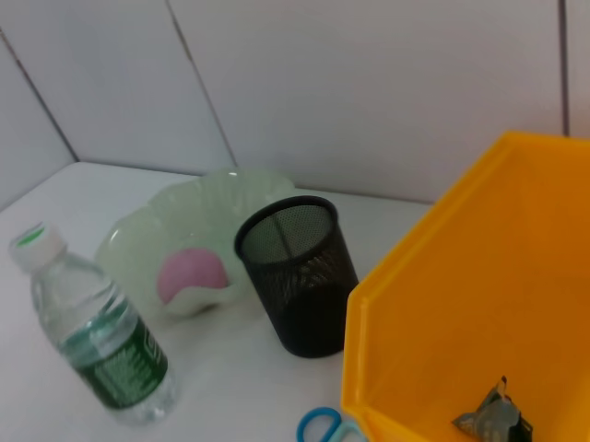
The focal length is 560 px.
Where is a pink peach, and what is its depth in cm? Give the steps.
Location: (192, 274)
Edges: (157, 281), (222, 263)
Apparent size = √((222 − 157)² + (281 − 263)²) = 67 px
Physical size ≈ 6.2 cm
Depth = focal length × physical size ÷ apparent size = 560 × 6.2 ÷ 67 = 51.8 cm
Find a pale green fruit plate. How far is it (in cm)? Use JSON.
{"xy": [138, 231], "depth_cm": 62.0}
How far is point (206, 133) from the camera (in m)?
0.716
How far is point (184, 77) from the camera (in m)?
0.668
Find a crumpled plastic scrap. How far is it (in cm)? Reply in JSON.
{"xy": [493, 420], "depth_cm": 33.5}
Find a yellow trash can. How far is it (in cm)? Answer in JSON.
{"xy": [442, 304], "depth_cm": 37.1}
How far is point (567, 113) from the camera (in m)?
0.434
